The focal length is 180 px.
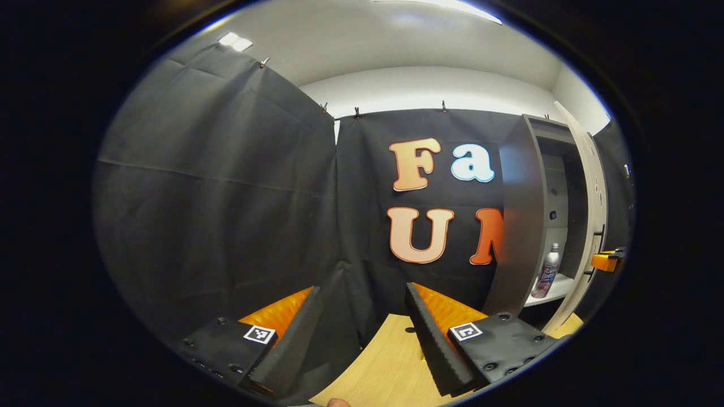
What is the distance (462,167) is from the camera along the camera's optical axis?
79.1 cm

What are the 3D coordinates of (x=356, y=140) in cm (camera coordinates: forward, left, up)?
(106.7, 3.7, 46.8)

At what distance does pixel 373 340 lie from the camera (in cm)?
60.4

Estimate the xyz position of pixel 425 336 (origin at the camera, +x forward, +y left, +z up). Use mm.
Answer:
(78, -39, -90)

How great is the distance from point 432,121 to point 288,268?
1.140m

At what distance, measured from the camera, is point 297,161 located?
76.6 centimetres

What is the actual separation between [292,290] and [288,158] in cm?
65.0

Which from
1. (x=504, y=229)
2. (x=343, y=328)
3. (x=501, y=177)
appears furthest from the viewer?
(x=343, y=328)

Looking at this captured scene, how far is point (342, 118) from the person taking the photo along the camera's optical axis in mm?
1100

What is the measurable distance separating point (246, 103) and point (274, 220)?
0.533m

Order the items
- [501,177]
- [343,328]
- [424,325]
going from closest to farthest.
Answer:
[424,325] → [501,177] → [343,328]

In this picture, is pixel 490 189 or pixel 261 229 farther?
pixel 490 189

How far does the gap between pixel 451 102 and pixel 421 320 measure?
1302 millimetres

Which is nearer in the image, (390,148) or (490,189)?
(490,189)

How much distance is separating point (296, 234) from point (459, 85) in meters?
1.866

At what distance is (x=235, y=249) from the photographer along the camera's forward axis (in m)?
0.466

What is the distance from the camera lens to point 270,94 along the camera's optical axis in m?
0.559

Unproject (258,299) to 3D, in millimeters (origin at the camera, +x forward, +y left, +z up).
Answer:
(505, 385, -393)

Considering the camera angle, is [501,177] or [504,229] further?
[501,177]

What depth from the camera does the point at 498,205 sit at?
0.688 m

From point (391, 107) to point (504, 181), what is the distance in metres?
0.914

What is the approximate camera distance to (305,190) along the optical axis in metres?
0.807

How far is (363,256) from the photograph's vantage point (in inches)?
39.13
